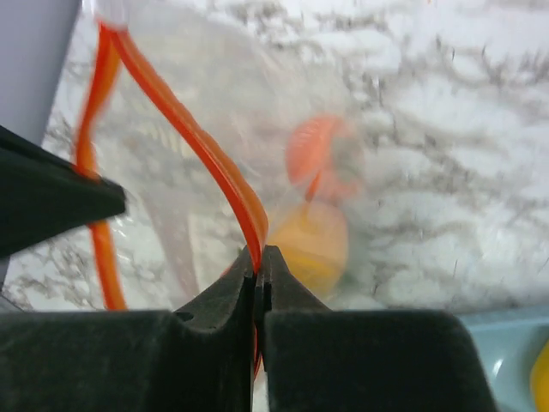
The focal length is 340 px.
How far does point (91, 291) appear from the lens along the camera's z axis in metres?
0.59

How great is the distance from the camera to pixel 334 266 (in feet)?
1.41

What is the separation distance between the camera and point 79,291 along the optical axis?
0.60 m

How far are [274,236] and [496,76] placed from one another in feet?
1.06

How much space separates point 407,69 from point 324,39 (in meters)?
0.12

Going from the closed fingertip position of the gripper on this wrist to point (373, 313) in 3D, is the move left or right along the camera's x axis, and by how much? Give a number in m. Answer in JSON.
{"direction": "right", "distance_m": 0.017}

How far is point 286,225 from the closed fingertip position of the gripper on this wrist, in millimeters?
310

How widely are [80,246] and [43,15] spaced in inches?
16.97

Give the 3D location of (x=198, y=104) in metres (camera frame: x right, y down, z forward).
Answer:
(-0.120, -0.159, 0.521)

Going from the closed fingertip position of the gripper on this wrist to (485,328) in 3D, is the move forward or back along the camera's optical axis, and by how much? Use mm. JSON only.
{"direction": "forward", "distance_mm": 144}

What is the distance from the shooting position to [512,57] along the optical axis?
1.202ft

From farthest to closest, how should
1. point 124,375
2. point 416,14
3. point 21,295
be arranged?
point 21,295, point 416,14, point 124,375

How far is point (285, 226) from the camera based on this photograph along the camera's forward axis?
0.46m

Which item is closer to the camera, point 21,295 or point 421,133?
point 421,133

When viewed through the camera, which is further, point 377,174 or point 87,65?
point 87,65

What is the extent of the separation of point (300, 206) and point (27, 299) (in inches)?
23.07

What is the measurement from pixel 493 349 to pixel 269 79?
1.407ft

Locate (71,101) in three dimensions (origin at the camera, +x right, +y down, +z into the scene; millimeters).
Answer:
(-387, -200, 632)

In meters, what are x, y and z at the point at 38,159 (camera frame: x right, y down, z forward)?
(-0.118, -0.024, 0.165)

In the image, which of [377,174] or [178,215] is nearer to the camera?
[377,174]

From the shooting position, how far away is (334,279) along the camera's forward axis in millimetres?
428

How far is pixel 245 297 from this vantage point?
3.57 inches

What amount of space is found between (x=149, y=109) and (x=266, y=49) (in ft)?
0.72

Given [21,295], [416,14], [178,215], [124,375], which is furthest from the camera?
[21,295]

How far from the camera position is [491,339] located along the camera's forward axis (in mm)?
358

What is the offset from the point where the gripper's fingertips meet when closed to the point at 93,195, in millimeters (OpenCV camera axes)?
(-89, -25, 26)

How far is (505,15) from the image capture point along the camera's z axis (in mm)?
372
